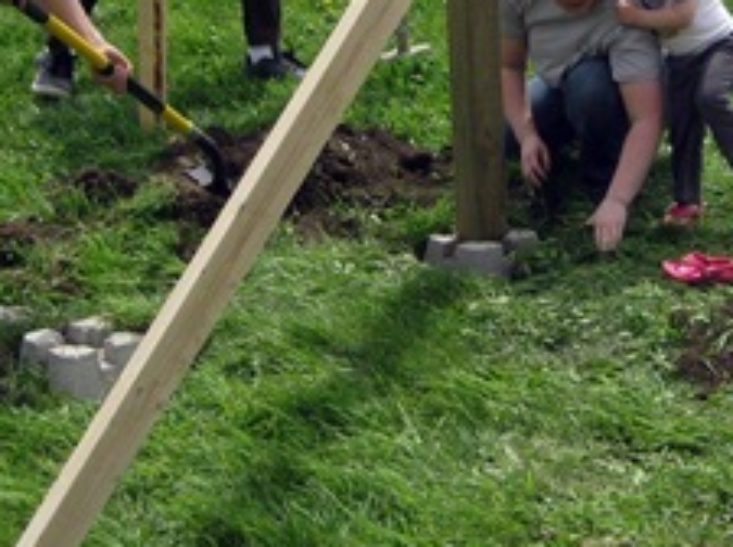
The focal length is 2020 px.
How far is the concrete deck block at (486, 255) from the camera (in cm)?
600.8
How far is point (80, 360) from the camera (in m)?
5.324
